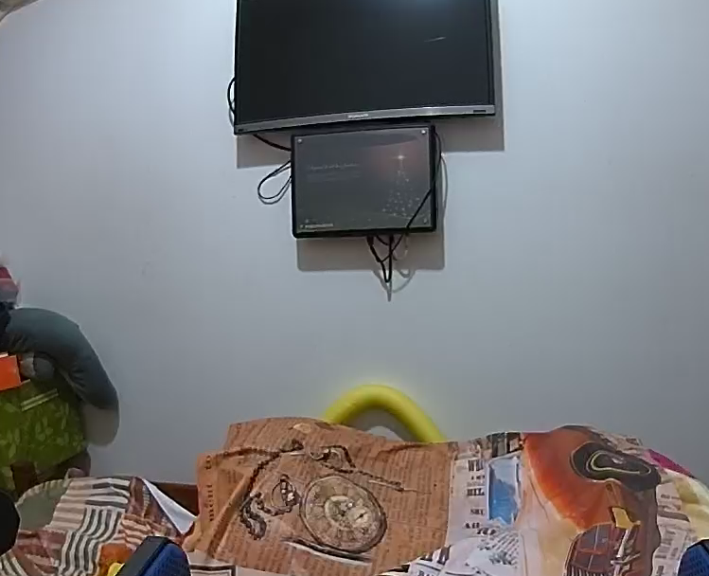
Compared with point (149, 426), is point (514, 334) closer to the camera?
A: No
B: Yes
B: Yes
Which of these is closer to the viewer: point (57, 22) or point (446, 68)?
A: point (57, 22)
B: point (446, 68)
B: point (446, 68)
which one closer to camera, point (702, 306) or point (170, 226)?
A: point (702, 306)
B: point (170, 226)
A: point (702, 306)
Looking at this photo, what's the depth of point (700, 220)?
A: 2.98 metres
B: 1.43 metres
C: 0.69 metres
B: 1.43 metres
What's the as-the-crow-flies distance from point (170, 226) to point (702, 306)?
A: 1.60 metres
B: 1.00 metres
A: 1.60 metres
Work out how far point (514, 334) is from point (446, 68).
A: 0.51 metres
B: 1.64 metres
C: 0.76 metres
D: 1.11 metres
C: 0.76 metres
